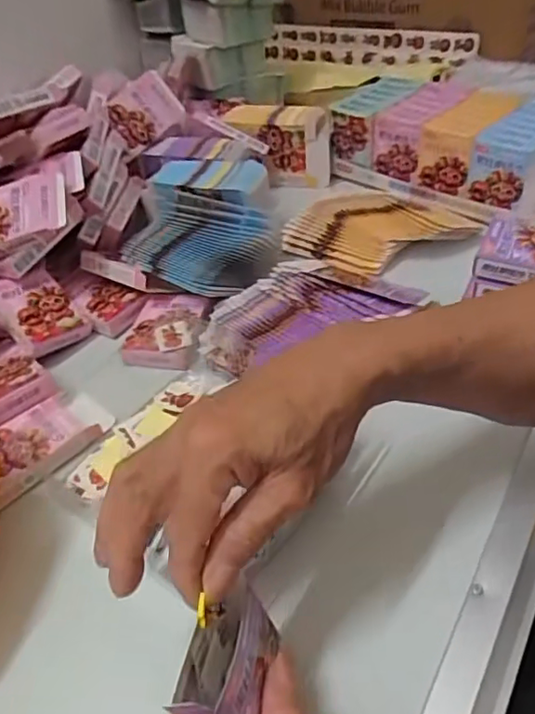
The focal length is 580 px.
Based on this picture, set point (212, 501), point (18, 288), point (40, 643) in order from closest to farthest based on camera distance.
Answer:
1. point (212, 501)
2. point (40, 643)
3. point (18, 288)

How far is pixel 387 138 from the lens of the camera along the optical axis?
2.444 feet

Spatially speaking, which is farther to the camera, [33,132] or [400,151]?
[400,151]

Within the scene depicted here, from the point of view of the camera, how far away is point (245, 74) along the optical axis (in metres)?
0.94

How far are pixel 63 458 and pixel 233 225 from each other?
11.80 inches

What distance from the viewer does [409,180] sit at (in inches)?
29.38

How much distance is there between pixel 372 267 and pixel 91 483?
372 millimetres

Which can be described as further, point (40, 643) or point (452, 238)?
point (452, 238)

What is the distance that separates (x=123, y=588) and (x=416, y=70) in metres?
1.01

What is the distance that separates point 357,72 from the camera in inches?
43.19

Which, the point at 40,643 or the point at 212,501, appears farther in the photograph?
the point at 40,643

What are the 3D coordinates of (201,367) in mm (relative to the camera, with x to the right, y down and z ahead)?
(-65, 11, 570)

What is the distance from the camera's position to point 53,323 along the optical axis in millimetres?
587

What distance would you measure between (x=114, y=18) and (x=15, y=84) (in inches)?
14.52

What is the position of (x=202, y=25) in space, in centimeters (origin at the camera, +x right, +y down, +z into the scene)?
(-9.7, -49.3, 86.8)

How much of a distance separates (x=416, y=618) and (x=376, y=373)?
186mm

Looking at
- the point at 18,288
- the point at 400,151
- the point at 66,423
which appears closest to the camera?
the point at 66,423

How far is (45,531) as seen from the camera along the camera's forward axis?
0.44 meters

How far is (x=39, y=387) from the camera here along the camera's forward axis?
20.13 inches

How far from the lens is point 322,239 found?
2.238ft

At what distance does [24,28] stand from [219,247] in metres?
0.75

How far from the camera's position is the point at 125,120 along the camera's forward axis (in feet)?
2.44

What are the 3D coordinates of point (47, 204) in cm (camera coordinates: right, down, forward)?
(-21.4, -14.8, 57.0)
